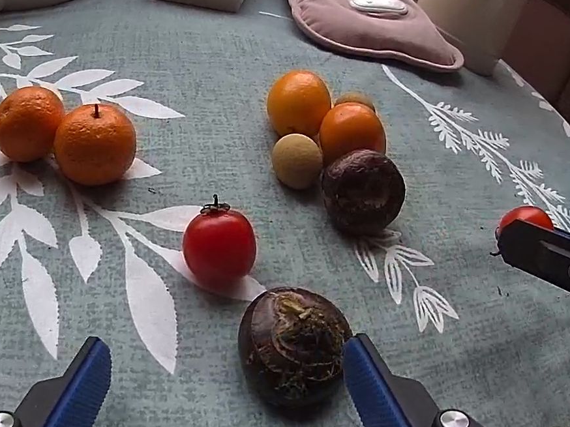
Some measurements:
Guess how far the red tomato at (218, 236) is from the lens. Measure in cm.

Close to 14.8 centimetres.

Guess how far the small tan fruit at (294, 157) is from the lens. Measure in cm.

Close to 18.9 centimetres.

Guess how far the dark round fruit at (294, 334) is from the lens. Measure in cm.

Close to 12.7 centimetres.

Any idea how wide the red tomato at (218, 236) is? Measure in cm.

2.9 centimetres, roughly.

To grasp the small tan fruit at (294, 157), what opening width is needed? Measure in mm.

25 millimetres wide.

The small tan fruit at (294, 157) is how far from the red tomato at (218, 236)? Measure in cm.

My estimate is 6.7 centimetres.

